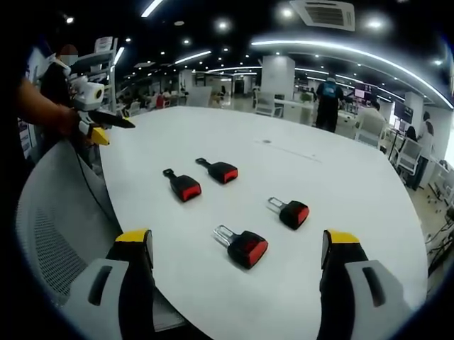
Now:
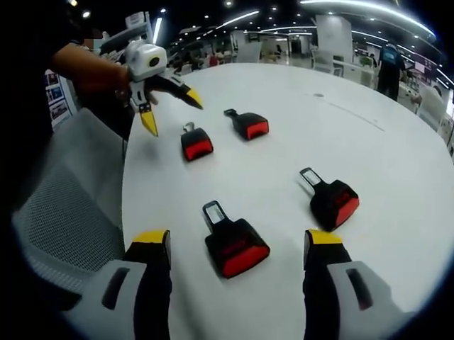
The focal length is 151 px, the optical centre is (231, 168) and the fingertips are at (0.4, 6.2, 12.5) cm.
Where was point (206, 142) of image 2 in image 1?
[196, 186]
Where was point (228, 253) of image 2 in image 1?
[247, 250]
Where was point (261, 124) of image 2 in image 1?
[233, 171]
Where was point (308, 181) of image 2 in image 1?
[274, 205]
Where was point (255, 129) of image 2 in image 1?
[229, 175]
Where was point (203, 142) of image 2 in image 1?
[194, 186]
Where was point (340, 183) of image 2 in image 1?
[295, 202]
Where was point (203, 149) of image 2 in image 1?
[194, 192]
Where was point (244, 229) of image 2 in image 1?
[251, 235]
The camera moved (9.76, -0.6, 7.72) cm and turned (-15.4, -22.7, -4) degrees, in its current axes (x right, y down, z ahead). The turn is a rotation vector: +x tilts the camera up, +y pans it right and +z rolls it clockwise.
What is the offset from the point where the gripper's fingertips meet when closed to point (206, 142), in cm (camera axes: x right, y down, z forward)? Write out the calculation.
In image 1: (196, 186)
Lens distortion: small
With the camera's turn undone = (196, 186) rotated by (15.4, 22.7, 4) degrees = (257, 144)
Parallax in x = 257 − 206 = 51 px
Pixels from centre = 257 − 231 = 26 px
Depth = (focal length × move right − pixels from centre × move ahead) / parallax = (151 × 9.76 − 26 × 7.72) / 51 = (1473.76 − 200.72) / 51 = 1273.04 / 51 = 25.0 cm
Right of the camera = (x − centre x) × depth / focal length = (206 − 231) × 25.0 / 151 = -4.1 cm
Down from the camera = (y − centre y) × depth / focal length = (142 − 168) × 25.0 / 151 = -4.3 cm
From the fingertips = (right, down, depth) − fingertips = (-4.1, -4.3, 25.0) − (0.4, 6.2, 12.5) = (-4.5, -10.5, 12.5) cm
Between the fingers? no
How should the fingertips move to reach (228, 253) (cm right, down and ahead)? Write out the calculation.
In image 1: (247, 250)
Lens distortion: noticeable, but triangulation still works here
With the camera's turn undone = (247, 250) rotated by (15.4, 22.7, 4) degrees = (304, 212)
Parallax in x = 304 − 228 = 76 px
Pixels from centre = 304 − 231 = 73 px
Depth = (focal length × move right − pixels from centre × move ahead) / parallax = (151 × 9.76 − 73 × 7.72) / 76 = (1473.76 − 563.56) / 76 = 910.2 / 76 = 12.0 cm
Right of the camera ≈ -0.3 cm
Down from the camera ≈ 7.7 cm
From the fingertips = (right, down, depth) − fingertips = (-0.3, 7.7, 12.0) − (0.4, 6.2, 12.5) = (-0.7, 1.5, -0.5) cm
Between the fingers? maybe
